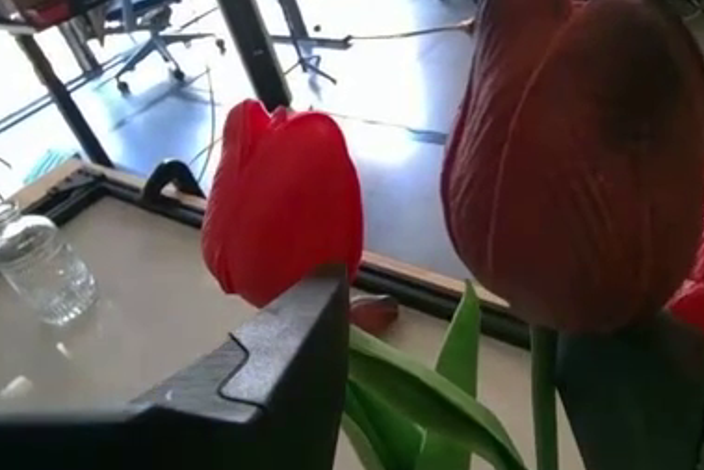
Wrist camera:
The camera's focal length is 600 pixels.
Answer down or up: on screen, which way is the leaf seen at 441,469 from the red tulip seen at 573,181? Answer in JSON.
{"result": "down"}

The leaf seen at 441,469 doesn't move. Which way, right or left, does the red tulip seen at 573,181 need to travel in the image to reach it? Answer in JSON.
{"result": "left"}

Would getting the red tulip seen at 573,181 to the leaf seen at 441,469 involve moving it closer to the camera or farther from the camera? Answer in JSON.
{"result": "farther"}

